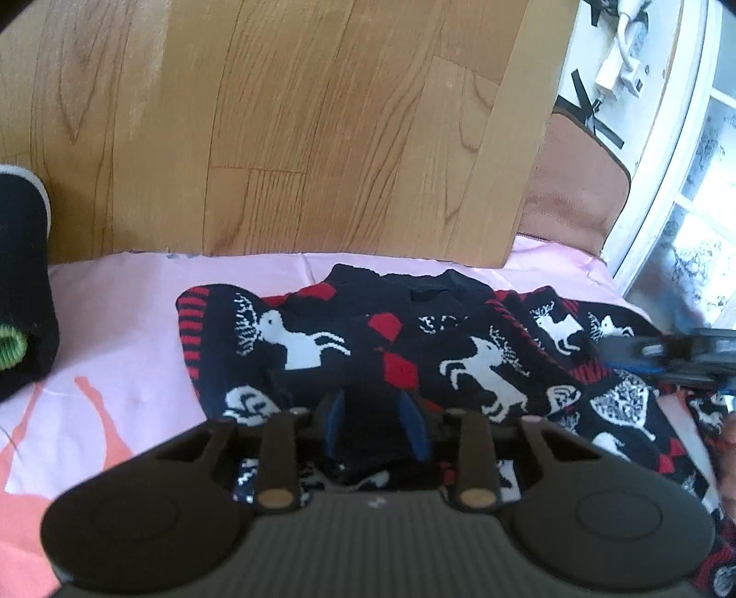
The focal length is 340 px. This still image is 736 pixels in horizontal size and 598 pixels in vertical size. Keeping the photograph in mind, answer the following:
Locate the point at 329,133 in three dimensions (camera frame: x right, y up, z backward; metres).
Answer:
(-0.042, 0.168, -0.279)

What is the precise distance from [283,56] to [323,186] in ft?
0.439

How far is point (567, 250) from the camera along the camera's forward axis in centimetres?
49.8

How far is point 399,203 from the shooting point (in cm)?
35.3

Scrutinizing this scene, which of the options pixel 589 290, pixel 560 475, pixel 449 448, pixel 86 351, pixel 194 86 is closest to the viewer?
pixel 560 475

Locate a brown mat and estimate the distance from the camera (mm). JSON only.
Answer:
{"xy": [574, 183], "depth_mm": 435}

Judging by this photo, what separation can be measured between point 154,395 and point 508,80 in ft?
1.428

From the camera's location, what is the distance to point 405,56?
0.824 ft

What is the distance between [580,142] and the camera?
1.280ft

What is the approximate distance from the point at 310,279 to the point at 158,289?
0.131m

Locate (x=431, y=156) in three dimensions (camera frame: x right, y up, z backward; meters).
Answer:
(0.060, 0.172, -0.332)

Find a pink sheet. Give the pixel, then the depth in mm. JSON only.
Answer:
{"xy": [115, 322], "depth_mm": 182}

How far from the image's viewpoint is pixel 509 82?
0.300m

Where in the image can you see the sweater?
(414,349)

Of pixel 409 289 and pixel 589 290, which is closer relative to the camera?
pixel 409 289

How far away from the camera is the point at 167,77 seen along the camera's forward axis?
0.186 metres

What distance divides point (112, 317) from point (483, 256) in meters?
0.417

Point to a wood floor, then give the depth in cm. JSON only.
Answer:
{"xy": [275, 115], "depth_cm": 24.9}

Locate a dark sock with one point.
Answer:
[23,294]

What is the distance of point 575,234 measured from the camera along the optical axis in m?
0.508

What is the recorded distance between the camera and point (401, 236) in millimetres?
379

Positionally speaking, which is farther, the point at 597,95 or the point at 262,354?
the point at 597,95
